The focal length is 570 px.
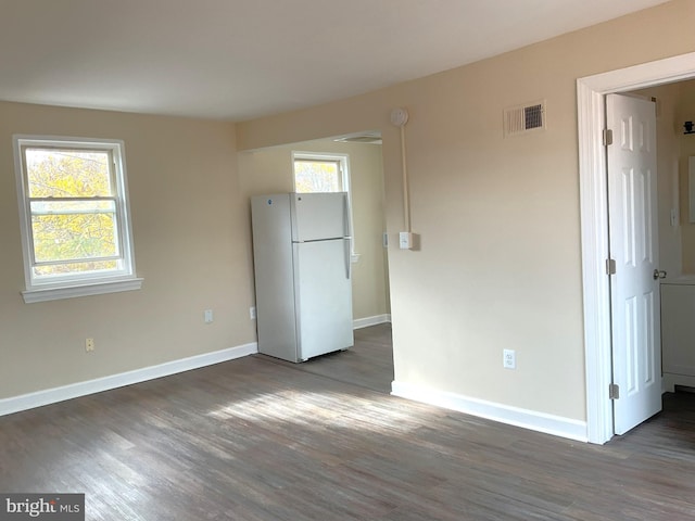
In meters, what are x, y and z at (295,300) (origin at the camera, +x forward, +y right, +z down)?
(5.32, -0.48, 0.37)

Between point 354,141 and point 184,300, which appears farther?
point 354,141

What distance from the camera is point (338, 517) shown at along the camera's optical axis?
2611 millimetres

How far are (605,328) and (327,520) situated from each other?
1.82 m

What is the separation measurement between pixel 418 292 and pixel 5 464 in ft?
9.18

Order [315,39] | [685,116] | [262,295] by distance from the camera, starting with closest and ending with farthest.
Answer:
1. [315,39]
2. [685,116]
3. [262,295]

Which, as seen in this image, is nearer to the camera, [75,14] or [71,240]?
[75,14]

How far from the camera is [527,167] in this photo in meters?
3.38

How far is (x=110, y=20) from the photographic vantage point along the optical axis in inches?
101

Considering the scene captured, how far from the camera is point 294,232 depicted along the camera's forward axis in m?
5.25

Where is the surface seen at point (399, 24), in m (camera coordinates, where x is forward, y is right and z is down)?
(2.82, 0.25, -1.16)

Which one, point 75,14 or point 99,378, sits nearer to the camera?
point 75,14

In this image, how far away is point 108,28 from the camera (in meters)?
2.68

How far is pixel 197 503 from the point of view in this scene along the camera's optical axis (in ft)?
9.20

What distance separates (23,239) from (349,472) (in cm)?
308

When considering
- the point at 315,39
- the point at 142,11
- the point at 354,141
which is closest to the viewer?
the point at 142,11

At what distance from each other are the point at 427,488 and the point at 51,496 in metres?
1.94

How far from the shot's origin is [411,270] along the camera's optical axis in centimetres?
411

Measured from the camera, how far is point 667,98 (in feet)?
12.8

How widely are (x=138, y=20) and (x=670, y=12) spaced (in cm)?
249

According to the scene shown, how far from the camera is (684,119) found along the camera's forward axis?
13.1 feet

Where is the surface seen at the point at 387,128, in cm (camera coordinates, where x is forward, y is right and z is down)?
(416, 29, -96)

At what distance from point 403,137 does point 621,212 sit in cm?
153
